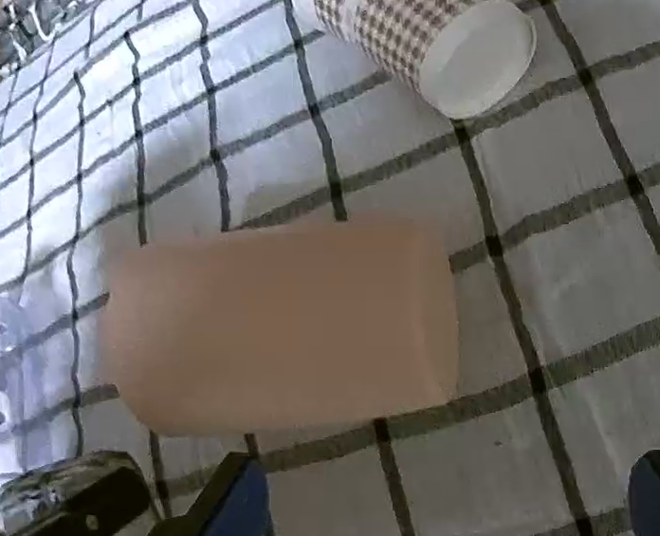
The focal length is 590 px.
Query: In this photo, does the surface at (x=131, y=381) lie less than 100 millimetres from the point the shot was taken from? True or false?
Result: False
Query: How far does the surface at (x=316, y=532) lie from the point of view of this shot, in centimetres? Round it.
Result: Maybe 20 centimetres.
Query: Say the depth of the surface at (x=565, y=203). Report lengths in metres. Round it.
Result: 0.20 metres from the camera.
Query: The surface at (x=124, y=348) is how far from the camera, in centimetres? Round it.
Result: Around 18 centimetres.
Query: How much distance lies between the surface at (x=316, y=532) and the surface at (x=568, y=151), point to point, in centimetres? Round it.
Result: ~17 centimetres
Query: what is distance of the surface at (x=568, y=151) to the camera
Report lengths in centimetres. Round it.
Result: Looks like 20 centimetres.
